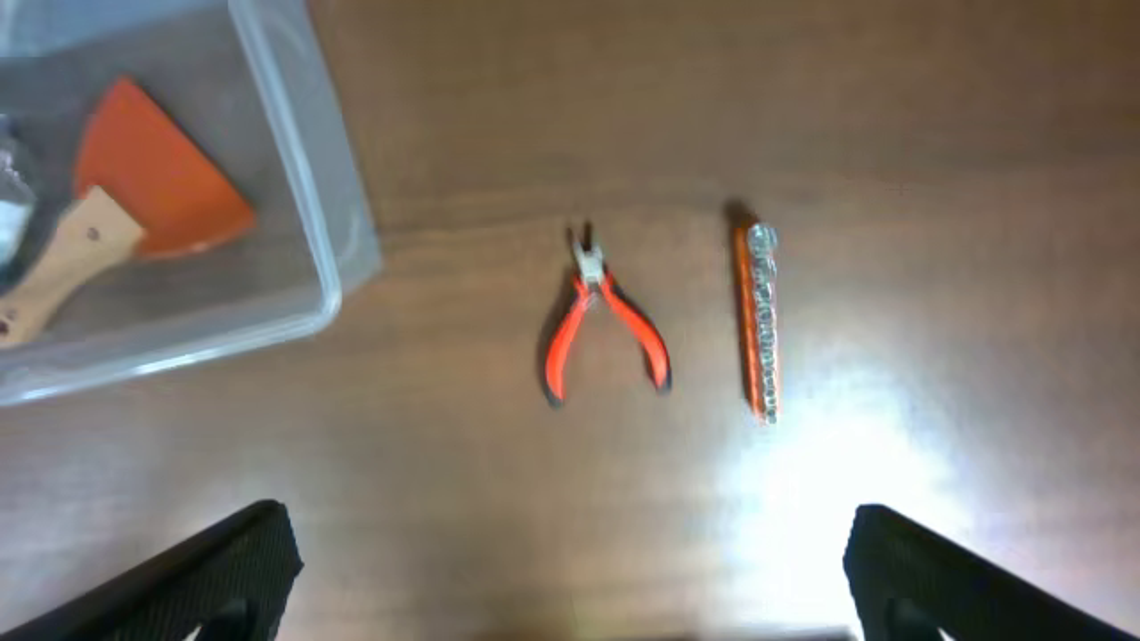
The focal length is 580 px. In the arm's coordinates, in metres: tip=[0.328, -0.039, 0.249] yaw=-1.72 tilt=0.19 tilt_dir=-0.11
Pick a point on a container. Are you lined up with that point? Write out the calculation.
Container: pixel (223, 59)
Spot straight below the gripper: (571, 273)
Error right in the picture ~ -0.196 m
Error up in the picture ~ 0.120 m
Picture right, in the arm's axes = (cos(yaw), sin(yaw)) = (cos(-1.72), sin(-1.72)) = (-0.149, -0.989)
Picture up, in the arm's axes = (-sin(yaw), cos(yaw)) = (0.989, -0.149)
Move = error right * picture right + error up * picture up = -0.196 * (-0.149, -0.989) + 0.120 * (0.989, -0.149) = (0.148, 0.176) m
Target = tip + move = (0.328, -0.039) + (0.148, 0.176) = (0.476, 0.137) m
Distance to move = sqrt(0.148**2 + 0.176**2) = 0.230 m
Lined up (within 0.02 m)? 0.230 >= 0.02, so no
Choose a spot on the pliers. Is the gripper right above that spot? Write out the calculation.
Pliers: pixel (595, 283)
Spot straight below the gripper: (571, 273)
Error right in the picture ~ 0.014 m
Error up in the picture ~ -0.005 m
Picture right, in the arm's axes = (cos(yaw), sin(yaw)) = (cos(-1.72), sin(-1.72)) = (-0.149, -0.989)
Picture up, in the arm's axes = (-sin(yaw), cos(yaw)) = (0.989, -0.149)
Move = error right * picture right + error up * picture up = 0.014 * (-0.149, -0.989) + (-0.005) * (0.989, -0.149) = (-0.007, -0.013) m
Target = tip + move = (0.328, -0.039) + (-0.007, -0.013) = (0.321, -0.052) m
Distance to move = sqrt((-0.007)**2 + (-0.013)**2) = 0.015 m
Lined up (within 0.02 m)? 0.015 < 0.02, so yes
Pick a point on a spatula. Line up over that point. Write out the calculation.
Spatula: pixel (161, 207)
Spot straight below the gripper: (571, 273)
Error right in the picture ~ -0.238 m
Error up in the picture ~ 0.039 m
Picture right, in the arm's axes = (cos(yaw), sin(yaw)) = (cos(-1.72), sin(-1.72)) = (-0.149, -0.989)
Picture up, in the arm's axes = (-sin(yaw), cos(yaw)) = (0.989, -0.149)
Move = error right * picture right + error up * picture up = -0.238 * (-0.149, -0.989) + 0.039 * (0.989, -0.149) = (0.074, 0.230) m
Target = tip + move = (0.328, -0.039) + (0.074, 0.230) = (0.402, 0.191) m
Distance to move = sqrt(0.074**2 + 0.230**2) = 0.242 m
Lined up already (within 0.02 m)? 0.242 >= 0.02, so no
